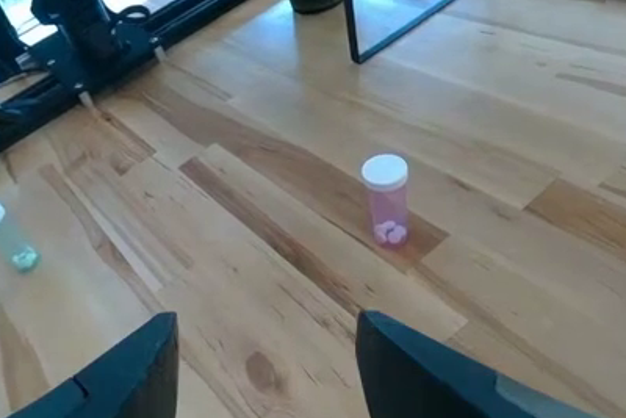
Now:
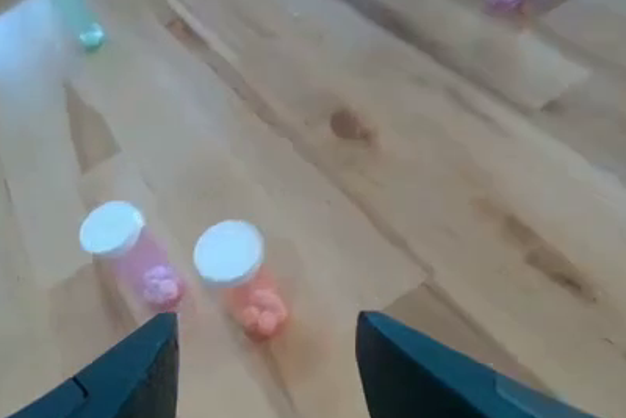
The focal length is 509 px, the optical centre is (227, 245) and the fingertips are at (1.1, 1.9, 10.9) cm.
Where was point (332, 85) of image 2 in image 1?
[246, 322]
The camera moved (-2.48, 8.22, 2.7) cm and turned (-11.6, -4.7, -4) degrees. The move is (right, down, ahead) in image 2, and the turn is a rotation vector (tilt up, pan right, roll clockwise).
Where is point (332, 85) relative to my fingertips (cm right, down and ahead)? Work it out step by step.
Match in image 1: (246, 322)
Lens distortion: small
With the camera's turn undone = (246, 322) rotated by (11.6, 4.7, 4) degrees = (286, 221)
Disparity in y = 221 - 85 = 136 px
Pixels from centre = 221 - 245 = -24 px
Depth = (focal length * move down - pixels from centre * move ahead) / disparity = (509 * 8.22 - (-24) * 2.7) / 136 = (4183.98 - (-64.8)) / 136 = 4248.78 / 136 = 31.2 cm
Right of the camera = (x - centre x) * depth / focal length = (332 - 227) * 31.2 / 509 = 6.4 cm
Down from the camera = (y - centre y) * depth / focal length = (85 - 245) * 31.2 / 509 = -9.8 cm
From the fingertips = (right, down, depth) - fingertips = (6.4, -9.8, 31.2) - (1.1, 1.9, 10.9) = (5.3, -11.7, 20.3) cm
Between the fingers? no
